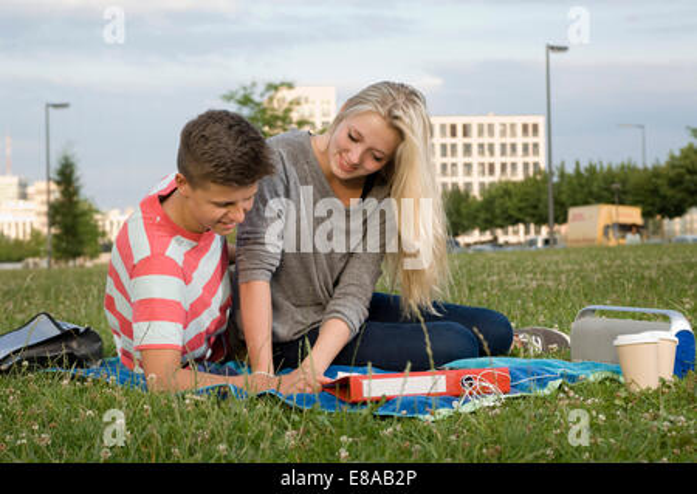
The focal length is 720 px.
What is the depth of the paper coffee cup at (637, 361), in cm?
316.6
